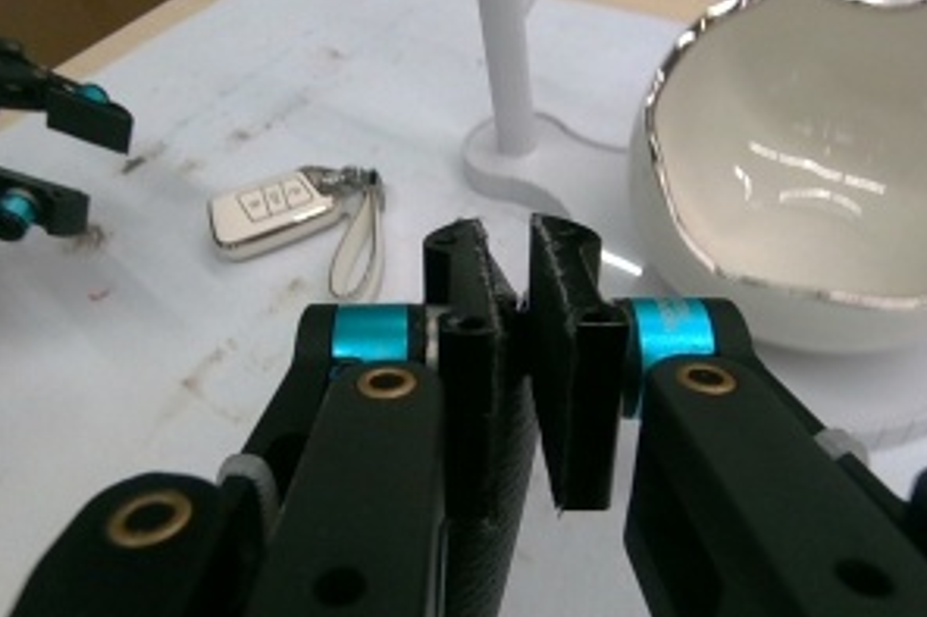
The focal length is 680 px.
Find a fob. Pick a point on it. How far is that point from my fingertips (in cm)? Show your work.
Where the fingertips would meet: pixel (504, 352), depth ≈ 11.2 cm
Fob: pixel (274, 211), depth ≈ 35.2 cm
Ahead = object depth − fingertip depth = 35.2 − 11.2 = 24.0 cm
Right of the fingertips ≈ -10.0 cm
Down from the fingertips ≈ -5.9 cm
Distance = √(ahead² + right² + down²) = √(24.0² + (-10.0)² + (-5.9)²) = 26.7 cm
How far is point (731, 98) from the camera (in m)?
0.257
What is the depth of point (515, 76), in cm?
32.5
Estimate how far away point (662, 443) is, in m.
0.073
